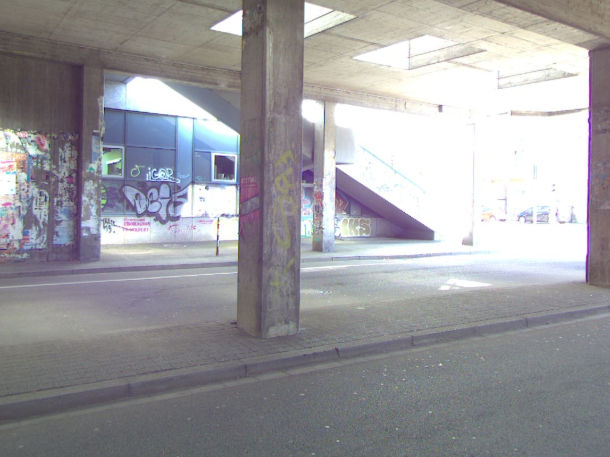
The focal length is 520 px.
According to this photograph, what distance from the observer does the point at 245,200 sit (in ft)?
17.5

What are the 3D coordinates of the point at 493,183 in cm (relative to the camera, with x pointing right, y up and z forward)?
(1986, 466, 5713)

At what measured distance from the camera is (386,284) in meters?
9.59

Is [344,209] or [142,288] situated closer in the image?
[142,288]

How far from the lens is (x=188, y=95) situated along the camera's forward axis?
15.3m

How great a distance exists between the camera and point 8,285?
8553mm

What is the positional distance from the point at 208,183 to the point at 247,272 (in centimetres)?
1285

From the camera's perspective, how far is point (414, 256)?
49.1 ft

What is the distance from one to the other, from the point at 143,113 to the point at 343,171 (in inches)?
284

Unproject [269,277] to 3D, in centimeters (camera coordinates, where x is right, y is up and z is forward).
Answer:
(-36, -47, 527)

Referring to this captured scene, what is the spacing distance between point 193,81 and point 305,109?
22.6 ft

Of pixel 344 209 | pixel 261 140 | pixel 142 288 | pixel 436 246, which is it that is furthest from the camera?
pixel 344 209

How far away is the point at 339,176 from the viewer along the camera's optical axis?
19.7m

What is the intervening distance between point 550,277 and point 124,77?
12.6 meters

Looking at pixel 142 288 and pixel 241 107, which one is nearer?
pixel 241 107

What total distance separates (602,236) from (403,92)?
9.02 m

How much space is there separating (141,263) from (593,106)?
373 inches

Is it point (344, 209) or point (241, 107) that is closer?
point (241, 107)

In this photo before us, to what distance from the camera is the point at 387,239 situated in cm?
1967

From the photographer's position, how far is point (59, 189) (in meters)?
11.7

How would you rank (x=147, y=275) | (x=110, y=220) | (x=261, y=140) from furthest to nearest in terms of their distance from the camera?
(x=110, y=220)
(x=147, y=275)
(x=261, y=140)

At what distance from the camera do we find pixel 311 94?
1560 centimetres

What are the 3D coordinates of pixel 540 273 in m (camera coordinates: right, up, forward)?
(4.78, -0.88, 11.24)
